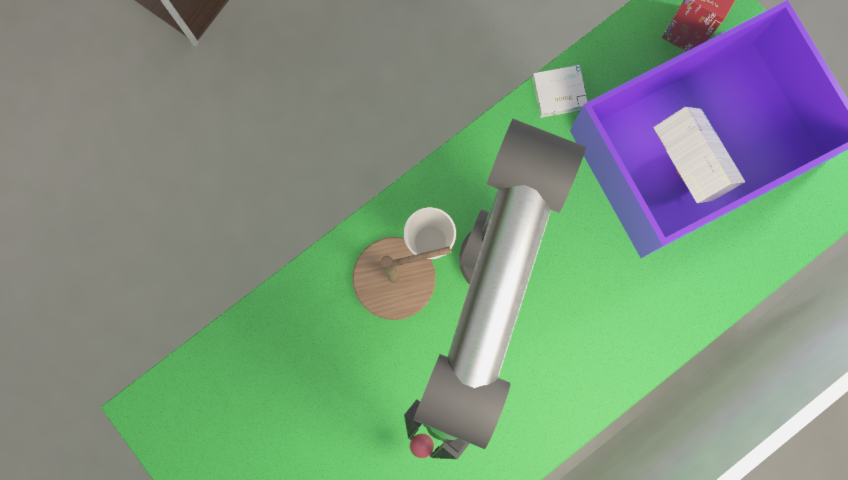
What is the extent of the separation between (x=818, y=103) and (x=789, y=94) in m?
0.09

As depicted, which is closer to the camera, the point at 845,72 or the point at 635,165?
the point at 635,165

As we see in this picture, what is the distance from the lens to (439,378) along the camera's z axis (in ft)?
4.23

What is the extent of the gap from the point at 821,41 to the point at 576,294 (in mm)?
1168

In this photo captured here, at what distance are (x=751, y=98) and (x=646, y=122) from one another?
0.636 ft

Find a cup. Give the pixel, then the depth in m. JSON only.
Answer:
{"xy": [429, 231], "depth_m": 1.622}

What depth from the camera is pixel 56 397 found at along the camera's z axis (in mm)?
2307

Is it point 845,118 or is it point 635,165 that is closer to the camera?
point 845,118

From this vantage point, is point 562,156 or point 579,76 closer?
point 562,156

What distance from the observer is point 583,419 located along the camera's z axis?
1666mm

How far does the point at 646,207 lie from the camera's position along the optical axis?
5.067 ft

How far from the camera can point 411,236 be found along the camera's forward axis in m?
1.58

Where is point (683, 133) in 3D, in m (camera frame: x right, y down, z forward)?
(0.417, -0.171, 1.561)

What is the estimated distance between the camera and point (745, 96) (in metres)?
1.74

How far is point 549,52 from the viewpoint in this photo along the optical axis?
2411mm

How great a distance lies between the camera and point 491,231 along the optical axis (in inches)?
50.93

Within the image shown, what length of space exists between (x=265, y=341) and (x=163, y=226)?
2.585 feet

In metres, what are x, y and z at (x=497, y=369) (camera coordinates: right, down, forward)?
(0.099, 0.174, 1.304)
